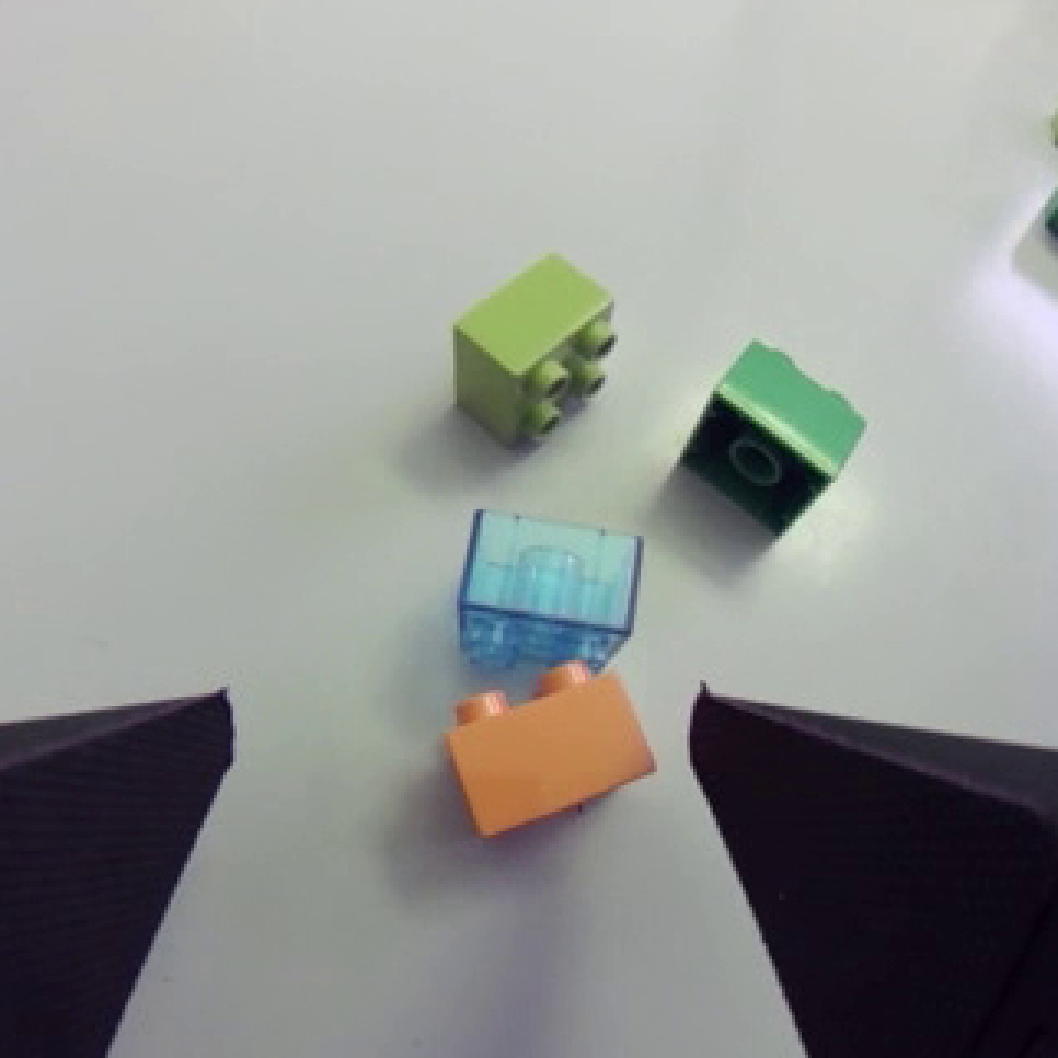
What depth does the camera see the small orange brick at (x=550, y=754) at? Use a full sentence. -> The range from the camera to the small orange brick at (x=550, y=754) is 4.6 inches.
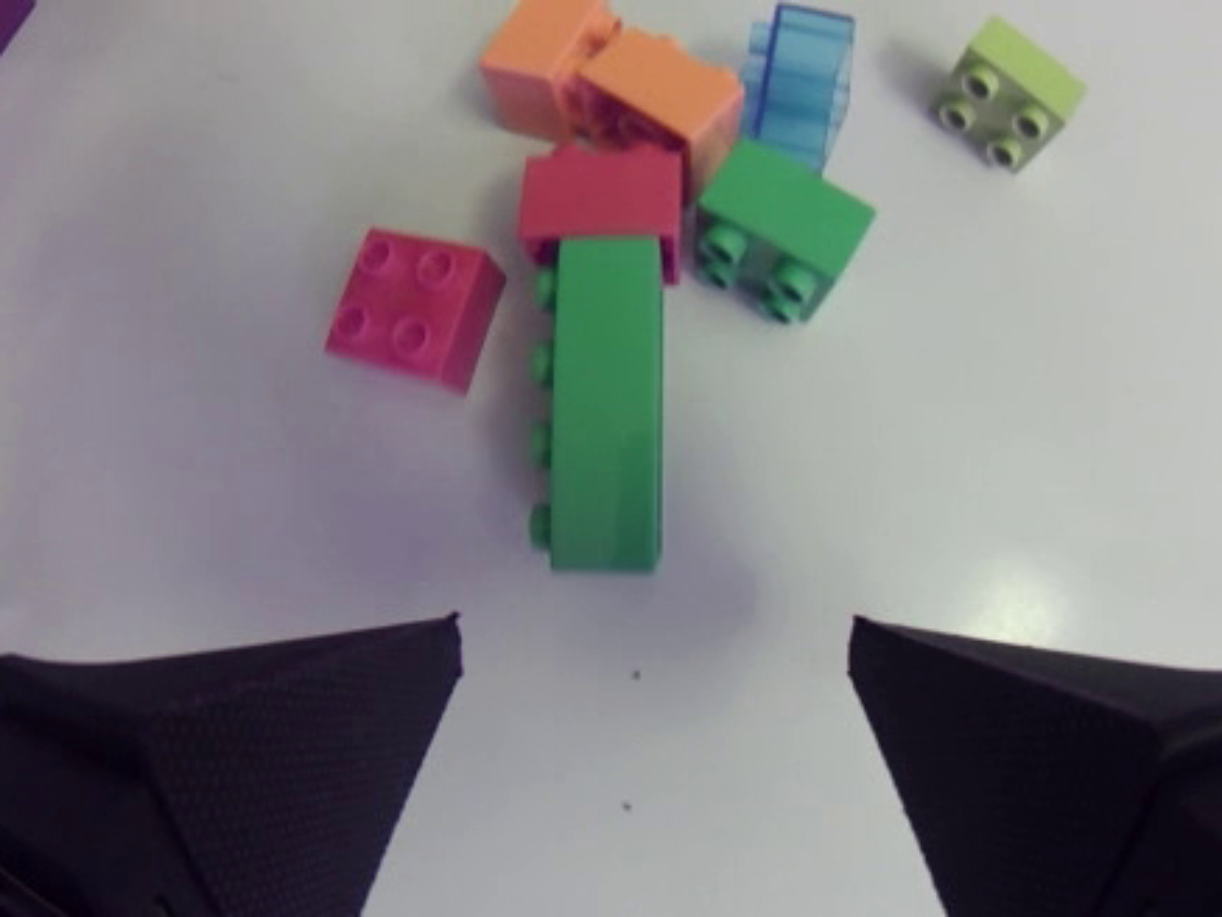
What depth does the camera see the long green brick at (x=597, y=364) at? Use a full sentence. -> The range from the camera to the long green brick at (x=597, y=364) is 4.4 inches.
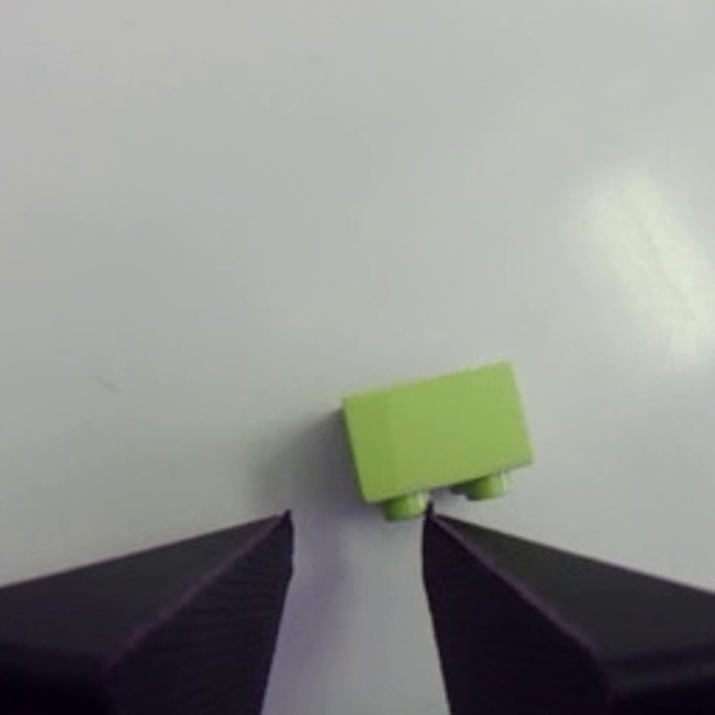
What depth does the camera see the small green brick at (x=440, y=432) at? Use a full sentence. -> The range from the camera to the small green brick at (x=440, y=432) is 4.2 inches.
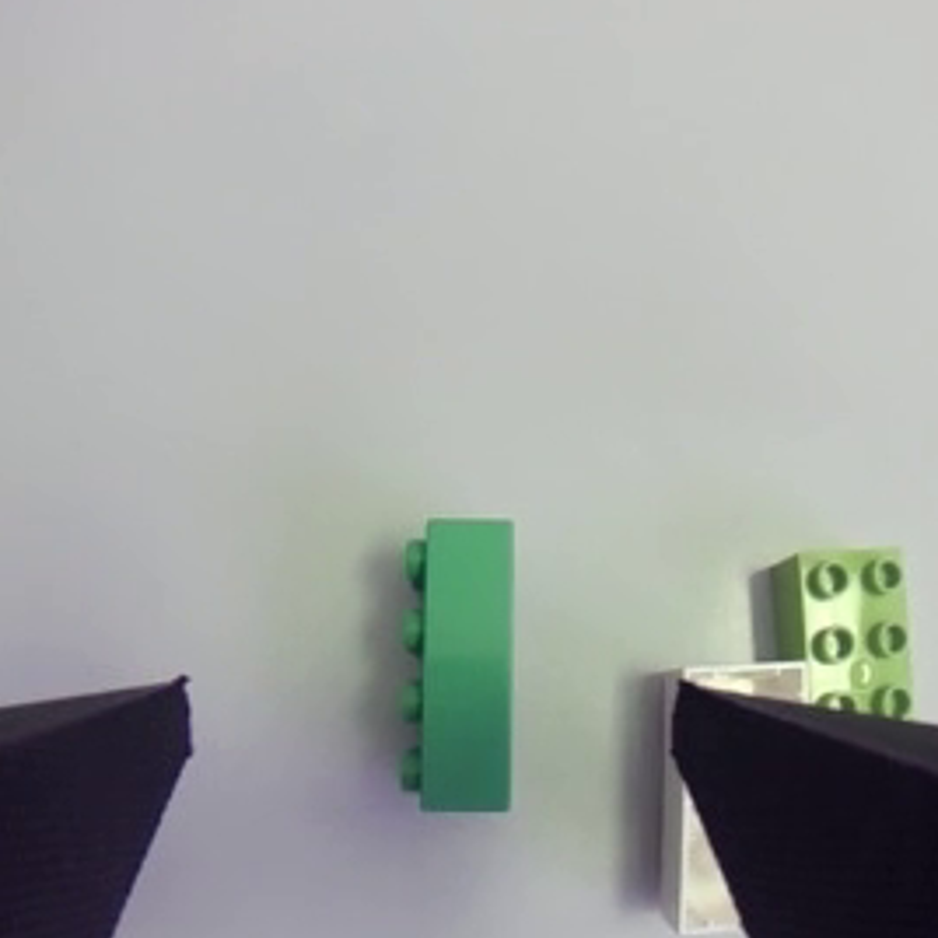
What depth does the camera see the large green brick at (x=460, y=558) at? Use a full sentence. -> The range from the camera to the large green brick at (x=460, y=558) is 6.7 inches.
